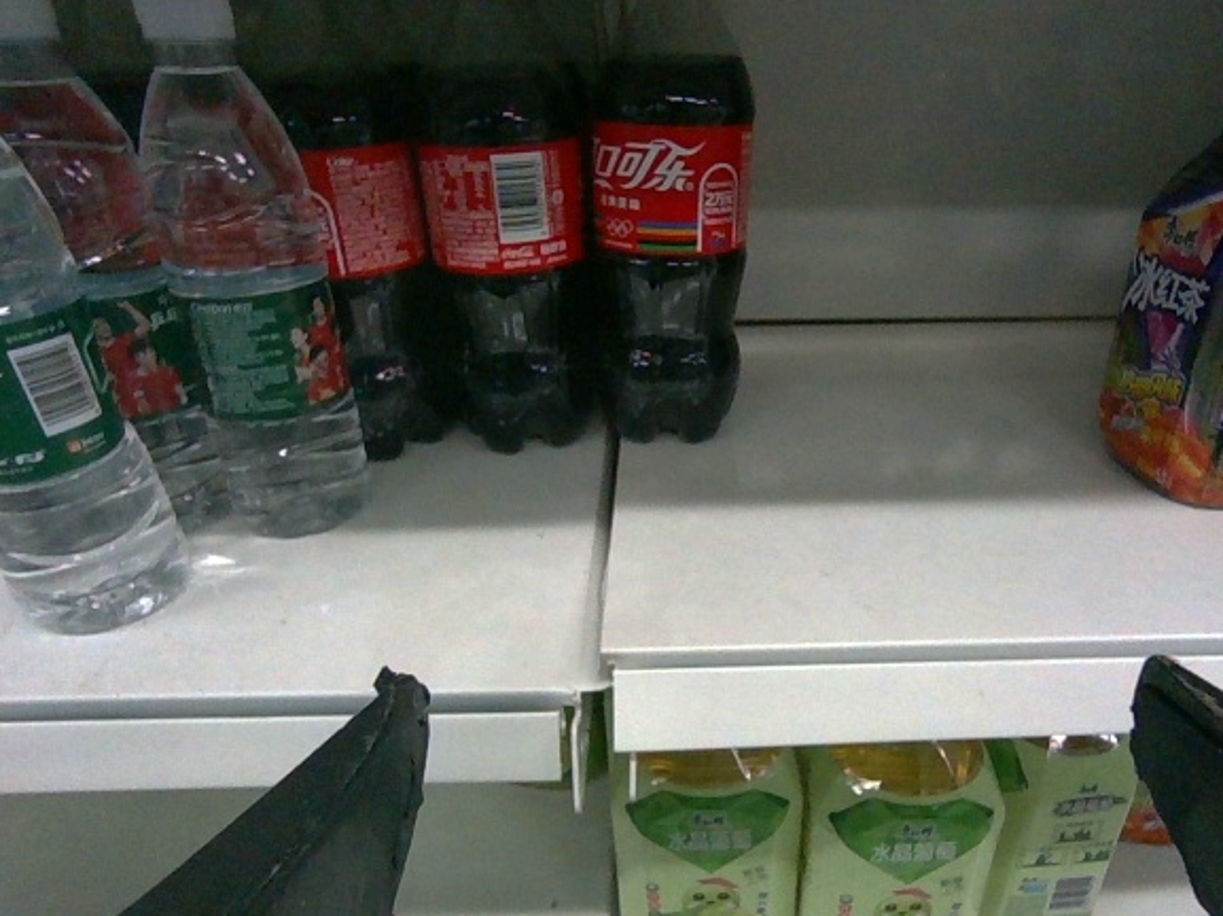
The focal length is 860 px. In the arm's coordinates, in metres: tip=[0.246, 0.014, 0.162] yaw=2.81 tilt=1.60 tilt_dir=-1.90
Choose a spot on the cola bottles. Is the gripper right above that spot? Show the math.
Cola bottles: at (666, 240)
Where the gripper would land: below the image
Offset right in the image ≈ -0.028 m
Offset up in the image ≈ 0.330 m
Image right, in the arm's axes = (cos(yaw), sin(yaw)) = (cos(2.81), sin(2.81)) = (-0.946, 0.326)
Image up, in the arm's axes = (-sin(yaw), cos(yaw)) = (-0.326, -0.946)
Move = offset right * image right + offset up * image up = -0.028 * (-0.946, 0.326) + 0.330 * (-0.326, -0.946) = (-0.081, -0.321) m
Target = tip + move = (0.246, 0.014) + (-0.081, -0.321) = (0.165, -0.307) m
Length of the move = sqrt((-0.081)^2 + (-0.321)^2) = 0.331 m
Lined up (within 0.02 m)? 0.331 >= 0.02, so no
